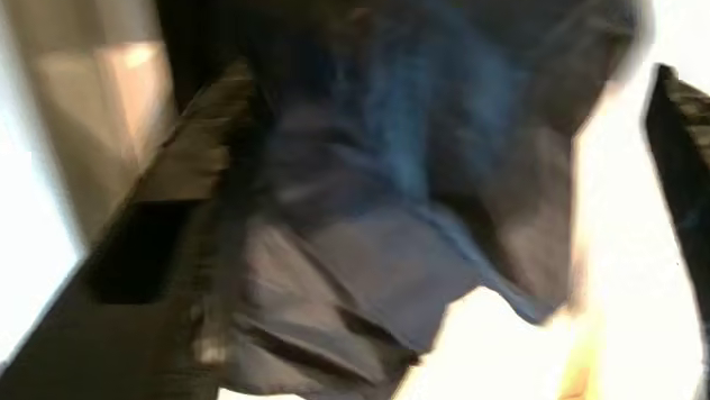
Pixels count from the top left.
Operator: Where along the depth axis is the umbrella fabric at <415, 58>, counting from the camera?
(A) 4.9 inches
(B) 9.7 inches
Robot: A
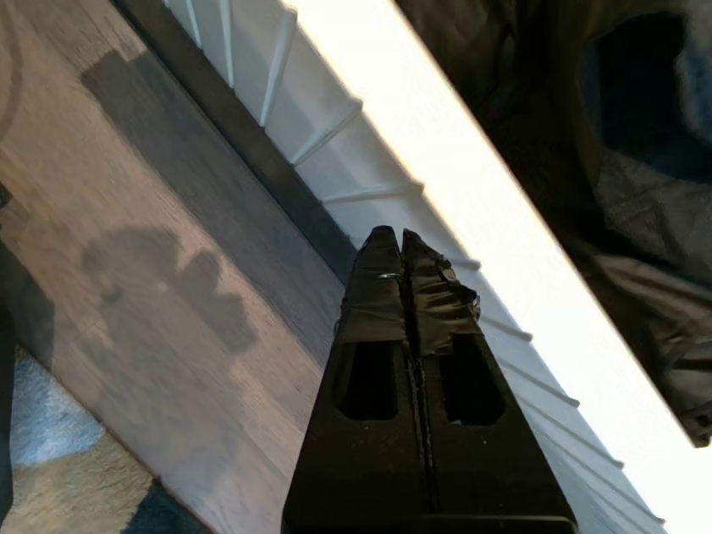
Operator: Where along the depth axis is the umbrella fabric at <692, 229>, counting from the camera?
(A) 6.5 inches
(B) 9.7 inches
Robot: A
